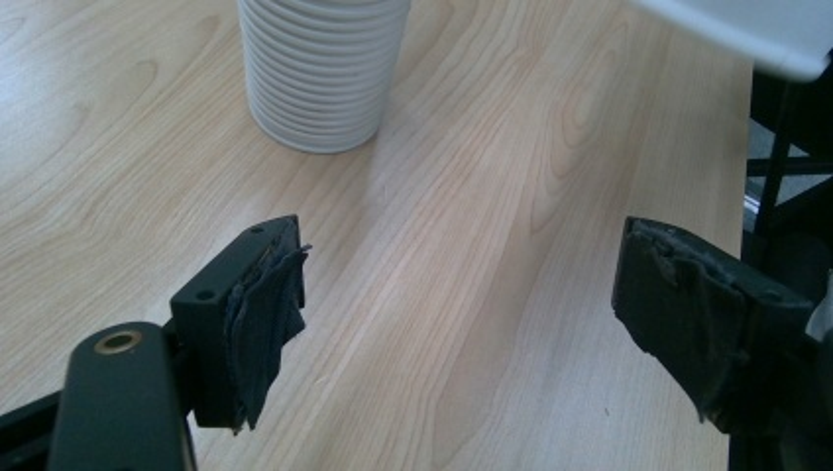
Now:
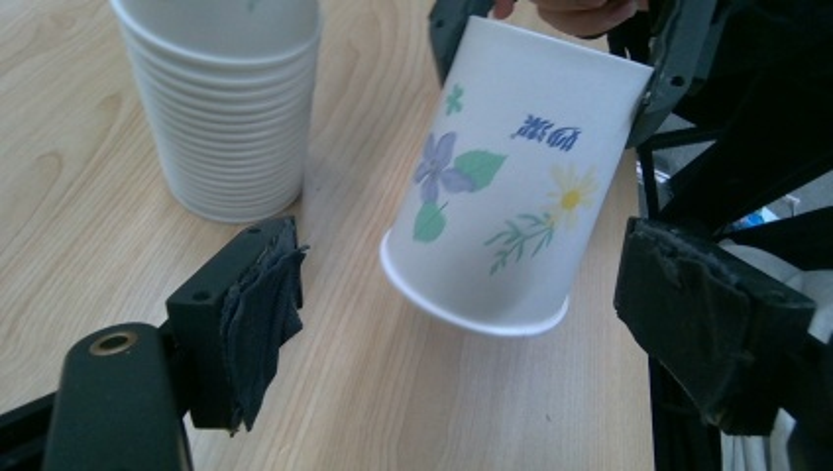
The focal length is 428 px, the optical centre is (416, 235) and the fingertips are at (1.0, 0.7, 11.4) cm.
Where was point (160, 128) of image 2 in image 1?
[249, 50]
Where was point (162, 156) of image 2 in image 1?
[247, 77]
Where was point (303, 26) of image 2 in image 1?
out of view
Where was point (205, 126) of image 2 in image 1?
[291, 54]
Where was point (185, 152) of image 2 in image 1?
[268, 77]
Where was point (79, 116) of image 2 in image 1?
[179, 31]
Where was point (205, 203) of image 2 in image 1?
[281, 129]
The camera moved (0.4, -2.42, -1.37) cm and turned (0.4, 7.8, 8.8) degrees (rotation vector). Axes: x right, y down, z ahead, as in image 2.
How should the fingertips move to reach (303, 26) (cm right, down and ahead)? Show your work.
In image 1: out of view, so can't triangulate
Depth ≈ 15.4 cm
Right of the camera = (x - centre x) · depth / focal length = (303 - 416) · 15.4 / 428 = -4.1 cm
Down from the camera = (y - centre y) · depth / focal length = (26 - 235) · 15.4 / 428 = -7.5 cm
Offset = (right, down, depth) - fingertips = (-4.1, -7.5, 15.4) - (1.0, 0.7, 11.4) = (-5.1, -8.2, 4.0) cm
Between the fingers? no
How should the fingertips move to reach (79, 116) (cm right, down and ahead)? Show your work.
In image 1: (179, 31)
Lens distortion: small
Without the rotation = (179, 31) rotated by (-0.4, -7.8, -8.8) degrees = (65, 62)
Shift in y = 62 - 116 = -54 px
Pixels from centre = 62 - 235 = -173 px
Depth = (focal length · move down - pixels from centre · move ahead) / shift = (428 · (-2.42) - (-173) · (-1.37)) / (-54) = (-1035.76 - 237.01) / (-54) = -1272.77 / (-54) = 23.6 cm
Right of the camera ≈ -18.8 cm
Down from the camera ≈ -6.7 cm
Offset = (right, down, depth) - fingertips = (-18.8, -6.7, 23.6) - (1.0, 0.7, 11.4) = (-19.8, -7.4, 12.2) cm
Between the fingers? no
